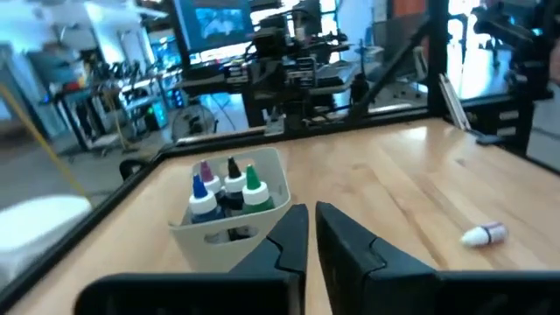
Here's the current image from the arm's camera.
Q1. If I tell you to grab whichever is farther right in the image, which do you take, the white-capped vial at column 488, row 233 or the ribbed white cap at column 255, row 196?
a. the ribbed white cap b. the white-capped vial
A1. b. the white-capped vial

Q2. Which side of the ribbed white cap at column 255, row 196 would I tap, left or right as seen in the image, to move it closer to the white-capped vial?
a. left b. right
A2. a. left

